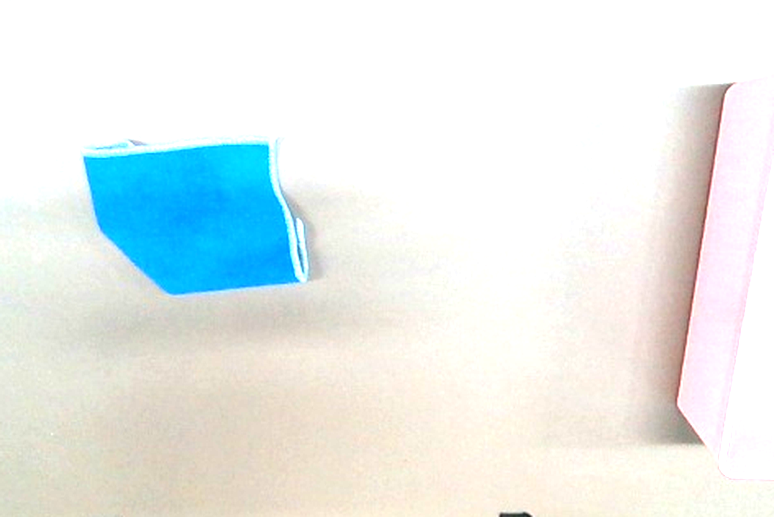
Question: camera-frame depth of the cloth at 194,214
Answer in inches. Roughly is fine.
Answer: 22

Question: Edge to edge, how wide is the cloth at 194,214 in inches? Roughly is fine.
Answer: 7

